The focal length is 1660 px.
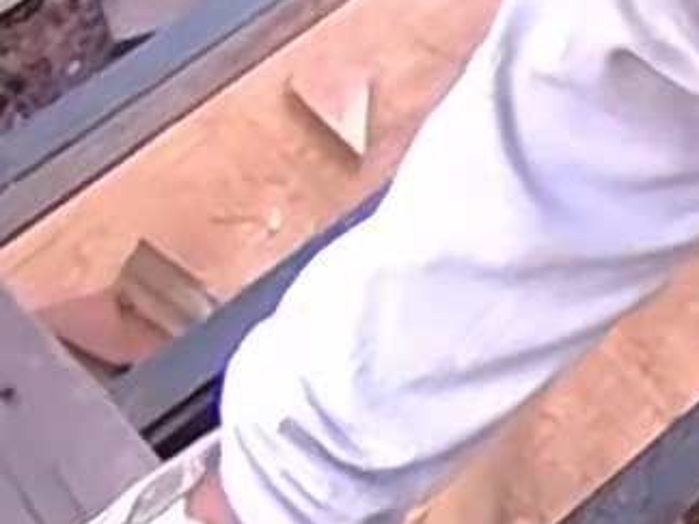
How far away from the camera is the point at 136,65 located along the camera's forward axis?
55.18 inches

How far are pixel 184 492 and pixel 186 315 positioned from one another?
0.497m

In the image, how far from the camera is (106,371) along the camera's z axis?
1.225m

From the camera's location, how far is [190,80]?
1.442m

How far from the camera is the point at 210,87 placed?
1.455 meters

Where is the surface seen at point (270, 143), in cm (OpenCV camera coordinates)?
(-6.3, -9.5, 132.5)

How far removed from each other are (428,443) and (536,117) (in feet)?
0.578

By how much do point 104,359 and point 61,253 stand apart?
0.093 metres

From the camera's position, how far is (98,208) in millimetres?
1286

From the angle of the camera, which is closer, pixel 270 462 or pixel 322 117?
pixel 270 462

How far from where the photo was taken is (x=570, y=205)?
60.8 centimetres

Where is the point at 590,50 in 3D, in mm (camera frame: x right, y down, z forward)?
(81, -71, 558)

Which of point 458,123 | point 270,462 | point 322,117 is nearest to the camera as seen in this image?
point 458,123

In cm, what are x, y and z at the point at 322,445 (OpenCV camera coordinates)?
(-1.2, 7.7, 70.9)

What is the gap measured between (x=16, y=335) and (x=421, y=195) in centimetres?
28.9

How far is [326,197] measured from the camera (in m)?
1.304

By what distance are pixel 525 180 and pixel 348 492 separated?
7.02 inches

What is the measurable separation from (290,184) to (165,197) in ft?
0.325

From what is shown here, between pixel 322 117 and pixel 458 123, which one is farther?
pixel 322 117

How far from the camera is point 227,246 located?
126.5 centimetres

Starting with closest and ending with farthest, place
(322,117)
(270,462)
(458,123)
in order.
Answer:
(458,123), (270,462), (322,117)

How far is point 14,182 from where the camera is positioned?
52.48 inches
